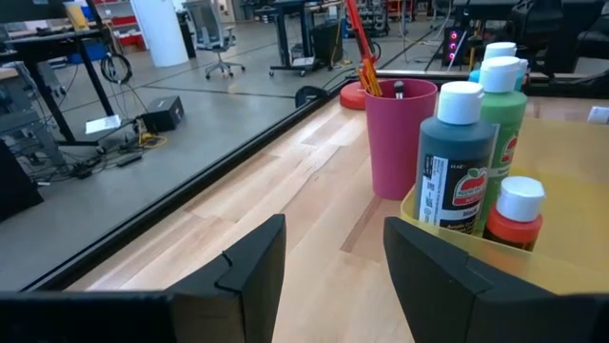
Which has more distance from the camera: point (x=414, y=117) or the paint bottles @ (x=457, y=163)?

point (x=414, y=117)

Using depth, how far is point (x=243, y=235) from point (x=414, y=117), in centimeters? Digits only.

22.0

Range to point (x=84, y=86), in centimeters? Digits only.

371.0

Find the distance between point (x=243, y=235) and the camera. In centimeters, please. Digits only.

33.9

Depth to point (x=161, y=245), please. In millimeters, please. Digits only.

348

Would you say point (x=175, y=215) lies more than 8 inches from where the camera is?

yes

